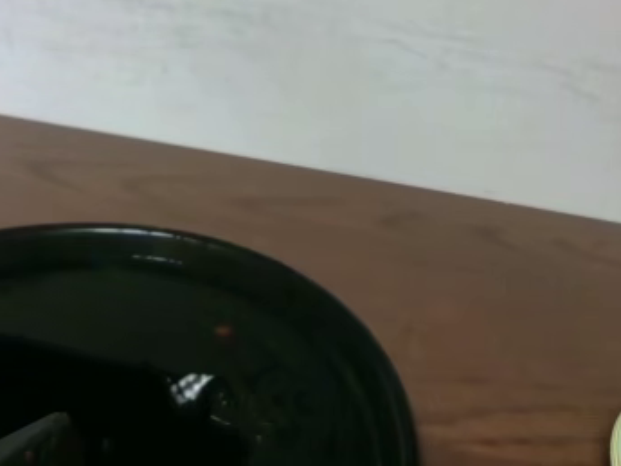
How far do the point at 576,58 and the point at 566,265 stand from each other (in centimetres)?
19.5

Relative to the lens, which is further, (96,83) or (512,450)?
(96,83)

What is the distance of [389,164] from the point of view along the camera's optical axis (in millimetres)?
603

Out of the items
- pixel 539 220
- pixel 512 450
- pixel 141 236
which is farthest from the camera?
pixel 539 220

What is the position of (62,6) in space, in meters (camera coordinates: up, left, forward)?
(0.217, 0.237, 0.590)

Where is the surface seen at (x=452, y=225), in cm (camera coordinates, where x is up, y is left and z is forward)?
(0.7, -13.2, 53.3)

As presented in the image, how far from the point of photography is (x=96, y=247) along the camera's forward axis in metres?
0.423

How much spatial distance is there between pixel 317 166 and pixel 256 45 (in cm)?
13.2

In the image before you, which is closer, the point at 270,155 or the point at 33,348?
the point at 33,348

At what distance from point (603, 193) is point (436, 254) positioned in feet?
0.728

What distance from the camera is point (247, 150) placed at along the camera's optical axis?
0.623 metres

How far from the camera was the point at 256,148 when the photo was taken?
2.039 feet

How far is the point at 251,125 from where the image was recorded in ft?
2.001

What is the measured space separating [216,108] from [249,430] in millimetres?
386

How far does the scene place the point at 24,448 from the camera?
0.078 m

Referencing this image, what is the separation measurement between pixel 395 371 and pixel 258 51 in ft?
1.193

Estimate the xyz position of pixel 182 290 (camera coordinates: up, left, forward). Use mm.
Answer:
(-39, 85, 402)

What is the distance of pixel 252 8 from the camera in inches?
21.97

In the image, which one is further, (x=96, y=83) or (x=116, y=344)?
(x=96, y=83)

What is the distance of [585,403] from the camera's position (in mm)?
343

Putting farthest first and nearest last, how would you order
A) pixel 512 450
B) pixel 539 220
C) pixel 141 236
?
pixel 539 220, pixel 141 236, pixel 512 450

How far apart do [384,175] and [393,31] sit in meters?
0.143

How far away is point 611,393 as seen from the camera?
1.159 ft
